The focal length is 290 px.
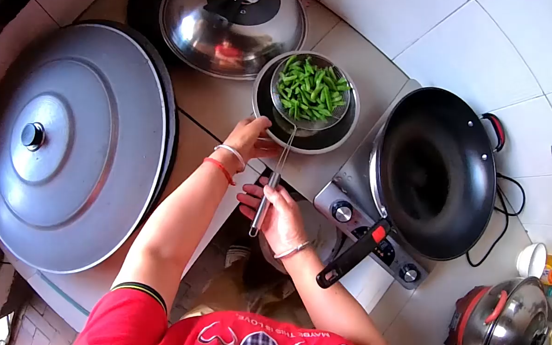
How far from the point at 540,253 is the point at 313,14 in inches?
45.32

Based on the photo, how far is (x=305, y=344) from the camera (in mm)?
294

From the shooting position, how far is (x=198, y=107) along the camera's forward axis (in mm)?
618

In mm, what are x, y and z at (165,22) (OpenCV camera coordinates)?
(-240, -329, 527)

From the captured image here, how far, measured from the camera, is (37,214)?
16.45 inches

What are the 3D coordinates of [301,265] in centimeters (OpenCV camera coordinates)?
(4.0, 14.7, 43.5)

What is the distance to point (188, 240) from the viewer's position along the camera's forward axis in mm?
400

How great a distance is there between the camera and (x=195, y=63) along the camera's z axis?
23.11 inches

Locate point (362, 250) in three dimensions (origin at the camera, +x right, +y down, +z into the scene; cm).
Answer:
(13.4, 12.0, 41.9)

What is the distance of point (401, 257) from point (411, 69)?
46.8 cm

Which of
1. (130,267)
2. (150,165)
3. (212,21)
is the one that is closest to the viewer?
(130,267)

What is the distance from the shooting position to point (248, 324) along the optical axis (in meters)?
0.31

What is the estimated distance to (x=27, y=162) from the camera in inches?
15.44

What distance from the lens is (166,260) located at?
14.05 inches

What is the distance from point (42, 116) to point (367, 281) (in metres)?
0.88

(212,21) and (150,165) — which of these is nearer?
(150,165)

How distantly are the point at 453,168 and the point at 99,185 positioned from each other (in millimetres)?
748

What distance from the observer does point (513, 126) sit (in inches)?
20.02

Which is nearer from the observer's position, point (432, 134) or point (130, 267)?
point (130, 267)

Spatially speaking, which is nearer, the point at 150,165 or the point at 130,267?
the point at 130,267

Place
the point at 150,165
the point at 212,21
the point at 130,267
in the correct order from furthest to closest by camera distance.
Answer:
the point at 212,21 → the point at 150,165 → the point at 130,267

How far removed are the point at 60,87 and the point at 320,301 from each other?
2.049 ft

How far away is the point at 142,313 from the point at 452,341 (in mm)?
837
